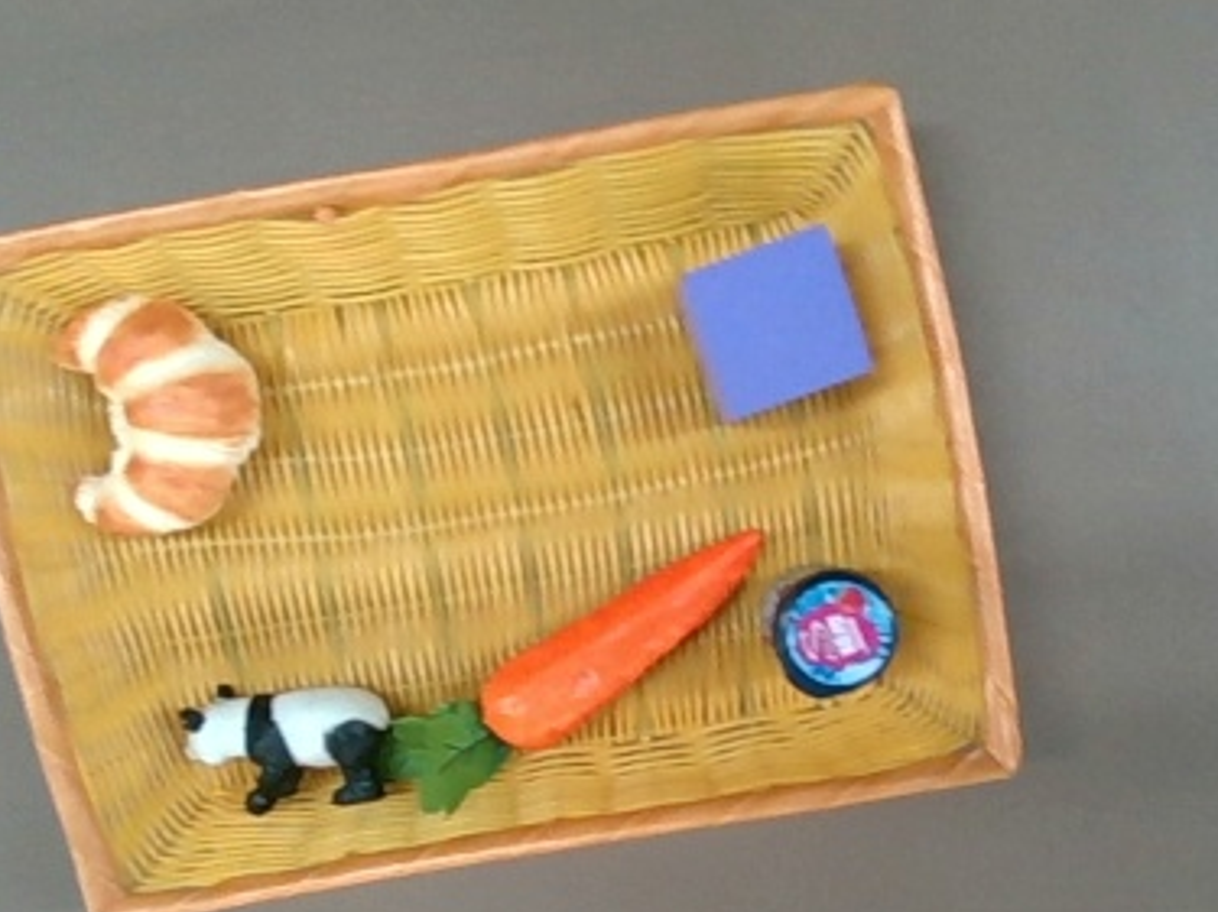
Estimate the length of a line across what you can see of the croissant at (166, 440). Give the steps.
Physical size ~ 9.5 cm
Opposite edges: (148, 300), (178, 532)
Apparent size = sqrt((178 - 148)**2 + (532 - 300)**2) = 234 px
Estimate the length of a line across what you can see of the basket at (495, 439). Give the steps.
Physical size ~ 27.6 cm
Opposite edges: (413, 168), (533, 852)
Apparent size = sqrt((533 - 413)**2 + (852 - 168)**2) = 694 px
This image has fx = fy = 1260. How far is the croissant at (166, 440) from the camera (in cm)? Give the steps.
Depth = focal length * physical size / apparent size = 1260 * 9.5 / 234 = 51.2 cm
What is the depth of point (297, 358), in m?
0.55
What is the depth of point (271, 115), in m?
0.55
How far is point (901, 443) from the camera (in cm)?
53.4
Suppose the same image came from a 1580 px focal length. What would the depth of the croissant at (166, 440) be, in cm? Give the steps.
Depth = focal length * physical size / apparent size = 1580 * 9.5 / 234 = 64.1 cm
